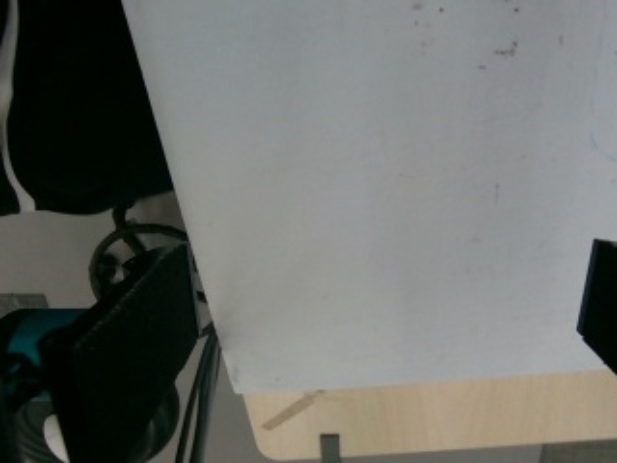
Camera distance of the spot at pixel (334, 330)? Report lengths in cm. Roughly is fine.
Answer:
37 centimeters
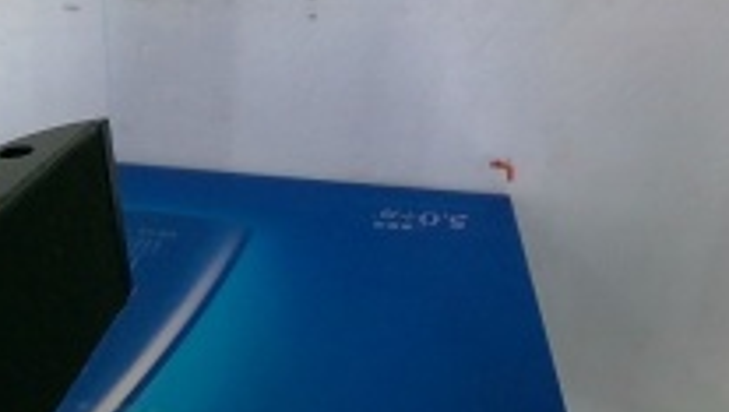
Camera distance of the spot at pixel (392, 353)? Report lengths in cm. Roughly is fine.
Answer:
20 centimeters
